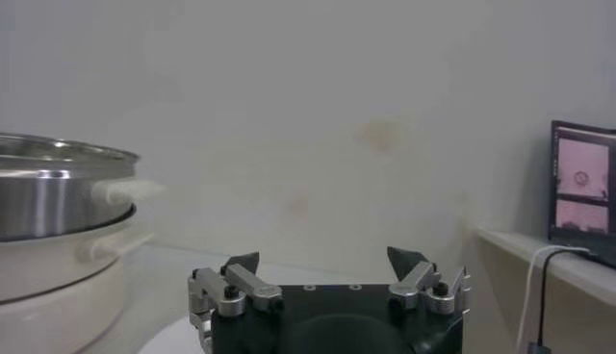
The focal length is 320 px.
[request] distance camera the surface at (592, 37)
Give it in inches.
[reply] 26.6 in.
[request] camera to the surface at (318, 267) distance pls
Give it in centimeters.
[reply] 72.0 cm.
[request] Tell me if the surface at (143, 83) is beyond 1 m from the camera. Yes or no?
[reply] No.
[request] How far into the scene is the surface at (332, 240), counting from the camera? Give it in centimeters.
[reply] 71.7 cm.
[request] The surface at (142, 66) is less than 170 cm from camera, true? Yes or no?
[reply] Yes.
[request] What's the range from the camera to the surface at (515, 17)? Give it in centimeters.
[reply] 67.1 cm.
